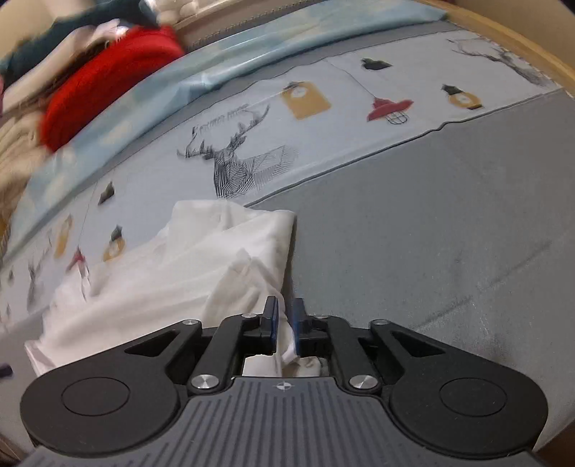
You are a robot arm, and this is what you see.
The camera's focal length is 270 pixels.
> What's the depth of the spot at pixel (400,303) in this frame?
Approximately 21.3cm
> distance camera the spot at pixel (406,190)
Approximately 26.7cm
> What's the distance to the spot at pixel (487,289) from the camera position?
Approximately 18.7cm
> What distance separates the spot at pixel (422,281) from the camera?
Approximately 21.5cm
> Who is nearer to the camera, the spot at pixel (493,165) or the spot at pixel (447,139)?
The spot at pixel (493,165)
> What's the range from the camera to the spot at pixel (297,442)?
Approximately 4.0cm
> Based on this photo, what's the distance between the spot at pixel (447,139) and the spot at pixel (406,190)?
Approximately 10.7cm
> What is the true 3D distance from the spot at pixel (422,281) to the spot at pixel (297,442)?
Approximately 21.3cm
